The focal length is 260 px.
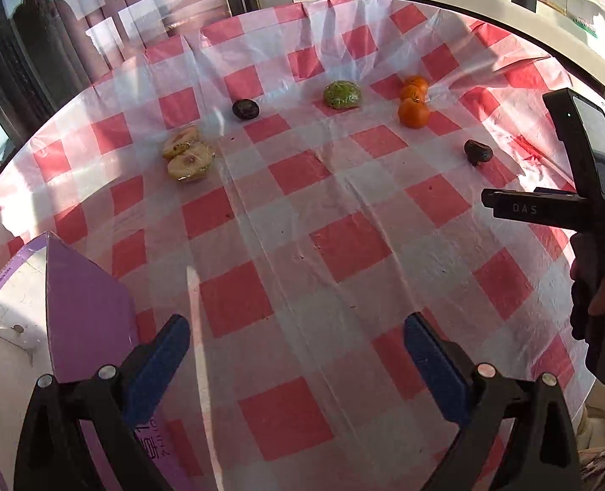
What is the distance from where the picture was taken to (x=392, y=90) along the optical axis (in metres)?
0.367

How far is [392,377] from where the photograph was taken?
6.66 inches

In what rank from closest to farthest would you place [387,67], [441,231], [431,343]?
[431,343] → [441,231] → [387,67]

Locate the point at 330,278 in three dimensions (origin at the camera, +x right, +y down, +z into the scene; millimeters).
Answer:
(23, 28, 218)

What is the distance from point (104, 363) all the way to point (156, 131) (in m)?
0.328

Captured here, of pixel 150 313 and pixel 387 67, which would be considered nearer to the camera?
pixel 150 313

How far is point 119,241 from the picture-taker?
10.85 inches

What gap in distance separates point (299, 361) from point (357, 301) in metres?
0.066

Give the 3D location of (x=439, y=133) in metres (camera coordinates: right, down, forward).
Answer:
(0.190, -0.154, 0.302)

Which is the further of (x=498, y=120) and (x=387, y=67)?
(x=387, y=67)

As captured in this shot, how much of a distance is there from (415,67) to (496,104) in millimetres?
150

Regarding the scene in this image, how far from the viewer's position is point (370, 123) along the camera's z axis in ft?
1.064

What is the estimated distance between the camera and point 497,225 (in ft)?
0.723

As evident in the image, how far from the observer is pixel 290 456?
5.78 inches

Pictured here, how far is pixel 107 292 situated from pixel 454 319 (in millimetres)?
300

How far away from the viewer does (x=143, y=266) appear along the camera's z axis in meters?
0.250

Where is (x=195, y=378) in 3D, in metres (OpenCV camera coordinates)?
(-0.088, 0.111, 0.185)

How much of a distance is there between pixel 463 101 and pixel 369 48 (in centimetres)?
18.5

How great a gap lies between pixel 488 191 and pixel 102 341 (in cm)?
35.7

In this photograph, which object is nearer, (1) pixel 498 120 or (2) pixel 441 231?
(2) pixel 441 231

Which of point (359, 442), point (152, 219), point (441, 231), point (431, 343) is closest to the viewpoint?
point (431, 343)

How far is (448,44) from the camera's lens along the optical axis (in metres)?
0.274

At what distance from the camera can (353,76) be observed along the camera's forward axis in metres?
0.379
